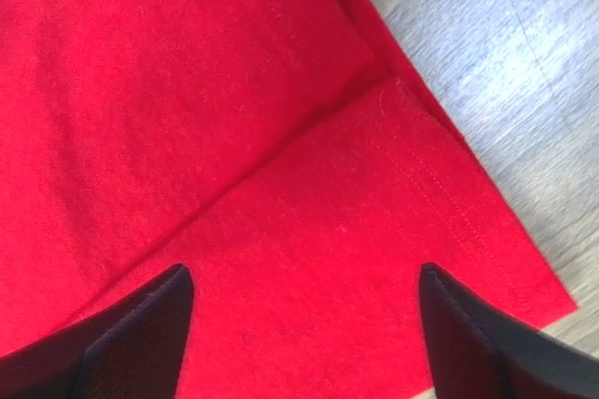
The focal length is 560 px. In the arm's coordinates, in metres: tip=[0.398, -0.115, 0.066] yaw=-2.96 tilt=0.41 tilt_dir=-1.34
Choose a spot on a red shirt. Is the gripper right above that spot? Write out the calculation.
Red shirt: at (378, 227)
Going straight down, the gripper lands at: (313, 195)
Gap right in the image: about 0.024 m
Gap up in the image: about -0.014 m
Image right, in the arm's axes = (cos(yaw), sin(yaw)) = (cos(-2.96), sin(-2.96)) = (-0.984, -0.181)
Image up, in the arm's axes = (-sin(yaw), cos(yaw)) = (0.181, -0.984)
Move = gap right * image right + gap up * image up = 0.024 * (-0.984, -0.181) + (-0.014) * (0.181, -0.984) = (-0.026, 0.009) m
New position = tip + move = (0.398, -0.115) + (-0.026, 0.009) = (0.372, -0.106) m
Length of the move = sqrt((-0.026)^2 + 0.009^2) = 0.028 m
Lined up (within 0.02 m)? 0.028 >= 0.02, so no
